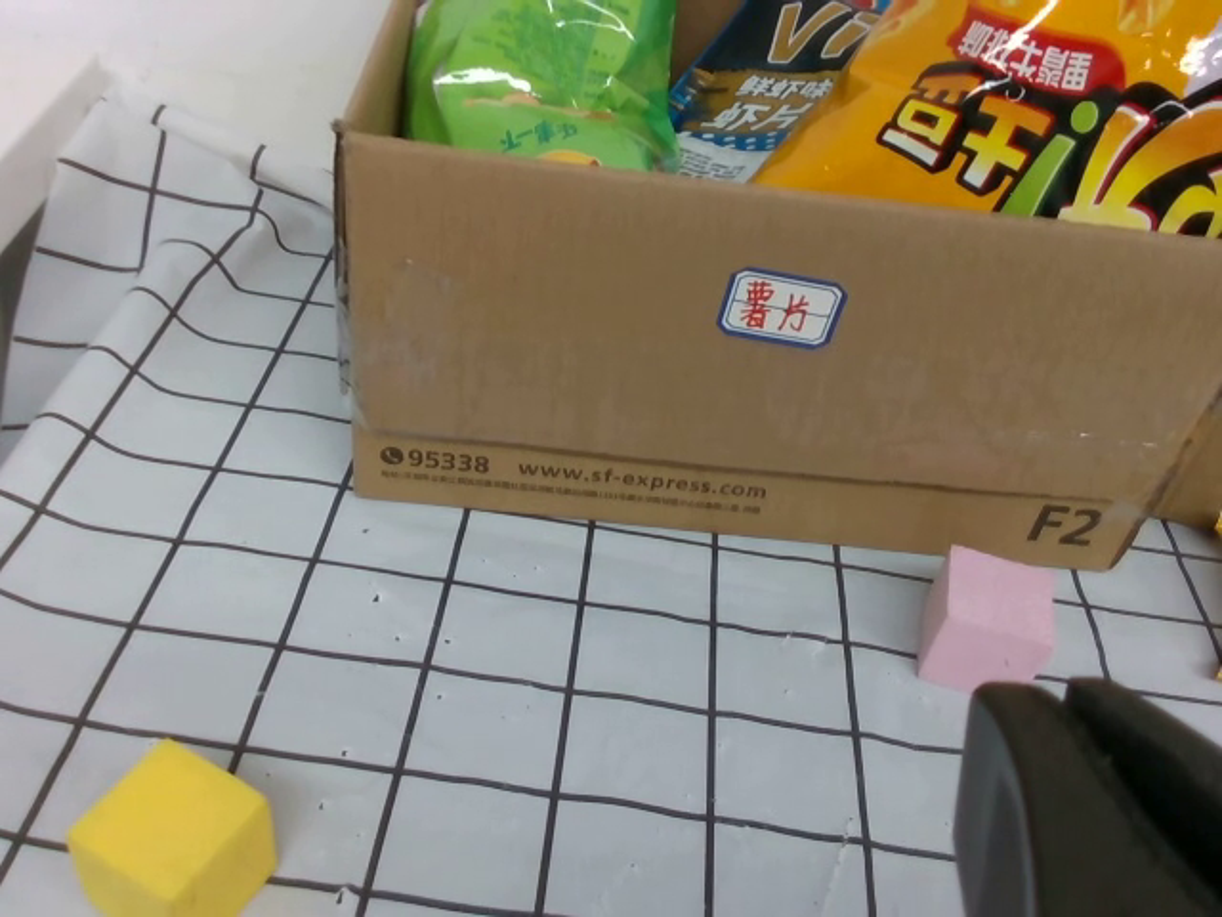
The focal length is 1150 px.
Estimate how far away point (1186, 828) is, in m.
0.09
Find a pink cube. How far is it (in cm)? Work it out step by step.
Location: (986, 614)
Opposite edges: (972, 690), (1006, 561)
Apparent size = sqrt((1006 - 972)^2 + (690 - 561)^2) = 133 px
Actual size ≈ 4.9 cm
Distance from the camera = focal length * actual size / apparent size = 1150 * 4.9 / 133 = 42.4 cm
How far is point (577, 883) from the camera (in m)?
0.35
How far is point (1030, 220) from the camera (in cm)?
37.2
